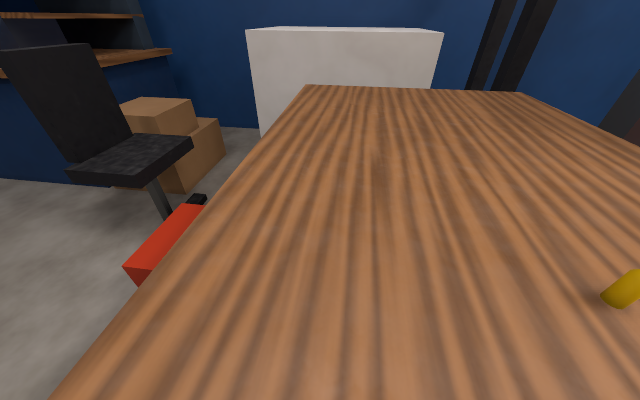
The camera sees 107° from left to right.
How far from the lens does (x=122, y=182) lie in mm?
1227

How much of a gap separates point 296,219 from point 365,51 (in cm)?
150.7

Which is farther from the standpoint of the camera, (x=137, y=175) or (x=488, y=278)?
(x=137, y=175)

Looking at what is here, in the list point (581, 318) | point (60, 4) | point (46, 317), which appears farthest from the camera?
point (60, 4)

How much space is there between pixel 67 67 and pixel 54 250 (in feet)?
3.60

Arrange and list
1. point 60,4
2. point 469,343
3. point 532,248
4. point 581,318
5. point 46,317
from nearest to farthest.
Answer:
1. point 469,343
2. point 581,318
3. point 532,248
4. point 46,317
5. point 60,4

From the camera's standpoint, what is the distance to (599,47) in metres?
2.22

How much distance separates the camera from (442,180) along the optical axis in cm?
59.3

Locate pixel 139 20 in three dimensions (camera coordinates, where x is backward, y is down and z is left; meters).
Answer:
(-2.297, -1.717, 1.726)

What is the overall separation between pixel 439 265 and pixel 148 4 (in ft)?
11.73

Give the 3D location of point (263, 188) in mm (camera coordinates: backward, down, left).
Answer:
(-560, -27, 132)

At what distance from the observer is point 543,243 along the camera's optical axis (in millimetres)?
429

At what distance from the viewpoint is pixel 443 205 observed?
51.4 cm

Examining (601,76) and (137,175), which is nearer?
(137,175)

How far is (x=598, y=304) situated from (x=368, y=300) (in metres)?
0.32

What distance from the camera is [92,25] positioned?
7.574ft

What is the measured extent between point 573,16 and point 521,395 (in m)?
3.30

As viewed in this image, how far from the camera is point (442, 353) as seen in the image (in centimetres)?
28.7

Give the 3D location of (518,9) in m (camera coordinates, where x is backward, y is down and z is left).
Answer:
(-2.139, -1.697, -1.768)

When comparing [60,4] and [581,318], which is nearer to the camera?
[581,318]

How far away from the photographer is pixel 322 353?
11.26 inches

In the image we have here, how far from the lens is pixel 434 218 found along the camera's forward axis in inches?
18.91

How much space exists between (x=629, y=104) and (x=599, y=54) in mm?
1799
